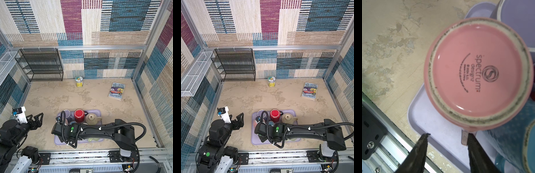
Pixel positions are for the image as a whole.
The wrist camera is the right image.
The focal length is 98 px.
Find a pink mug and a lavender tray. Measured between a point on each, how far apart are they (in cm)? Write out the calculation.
Pink mug: at (477, 71), depth ≈ 7.5 cm
Lavender tray: at (430, 120), depth ≈ 19.0 cm
Gap across the image ≈ 9.2 cm
Depth gap = 19.0 - 7.5 = 11.5 cm
Straight-line distance = √(gap across the image² + depth gap²) = √(9.2² + 11.5²) = 14.7 cm
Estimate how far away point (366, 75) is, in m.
0.222
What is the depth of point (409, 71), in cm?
20.8
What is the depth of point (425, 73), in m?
0.078
